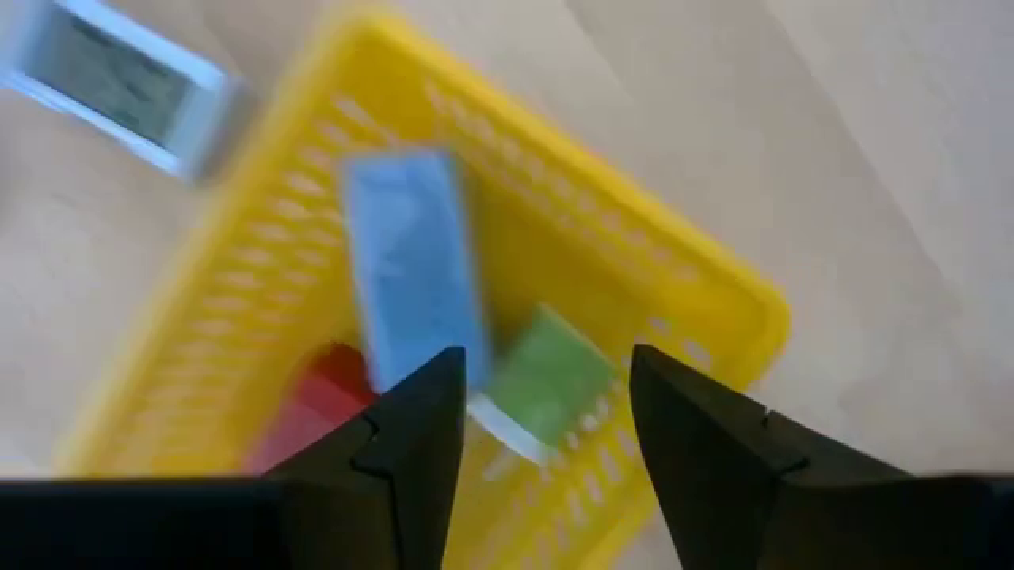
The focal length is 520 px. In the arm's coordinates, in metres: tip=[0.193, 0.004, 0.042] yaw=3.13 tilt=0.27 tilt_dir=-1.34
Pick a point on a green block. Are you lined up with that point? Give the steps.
Green block: at (547, 377)
Spot straight below the gripper: (551, 345)
Offset right in the image: about -0.001 m
Offset up in the image: about -0.008 m
Image right, in the arm's axes = (cos(yaw), sin(yaw)) = (cos(3.13), sin(3.13)) = (-1.000, 0.012)
Image up, in the arm's axes = (-sin(yaw), cos(yaw)) = (-0.012, -1.000)
Move = offset right * image right + offset up * image up = -0.001 * (-1.000, 0.012) + (-0.008) * (-0.012, -1.000) = (0.001, 0.008) m
Goal = tip + move = (0.193, 0.004) + (0.001, 0.008) = (0.194, 0.012) m
Length of the move = sqrt(0.001^2 + 0.008^2) = 0.008 m
Lined up (within 0.02 m)? 0.008 < 0.02, so yes
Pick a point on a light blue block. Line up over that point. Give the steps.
Light blue block: at (409, 262)
Spot straight below the gripper: (551, 345)
Offset right in the image: about -0.032 m
Offset up in the image: about 0.022 m
Image right, in the arm's axes = (cos(yaw), sin(yaw)) = (cos(3.13), sin(3.13)) = (-1.000, 0.012)
Image up, in the arm's axes = (-sin(yaw), cos(yaw)) = (-0.012, -1.000)
Move = offset right * image right + offset up * image up = -0.032 * (-1.000, 0.012) + 0.022 * (-0.012, -1.000) = (0.032, -0.022) m
Goal = tip + move = (0.193, 0.004) + (0.032, -0.022) = (0.225, -0.018) m
Length of the move = sqrt(0.032^2 + (-0.022)^2) = 0.039 m
Lined up before moving (within 0.02 m)? 0.039 >= 0.02, so no
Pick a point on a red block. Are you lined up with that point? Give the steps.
Red block: at (320, 406)
Spot straight below the gripper: (551, 345)
Offset right in the image: about -0.060 m
Offset up in the image: about -0.017 m
Image right, in the arm's axes = (cos(yaw), sin(yaw)) = (cos(3.13), sin(3.13)) = (-1.000, 0.012)
Image up, in the arm's axes = (-sin(yaw), cos(yaw)) = (-0.012, -1.000)
Move = offset right * image right + offset up * image up = -0.060 * (-1.000, 0.012) + (-0.017) * (-0.012, -1.000) = (0.060, 0.016) m
Goal = tip + move = (0.193, 0.004) + (0.060, 0.016) = (0.253, 0.020) m
Length of the move = sqrt(0.060^2 + 0.016^2) = 0.062 m
Lined up (within 0.02 m)? 0.062 >= 0.02, so no
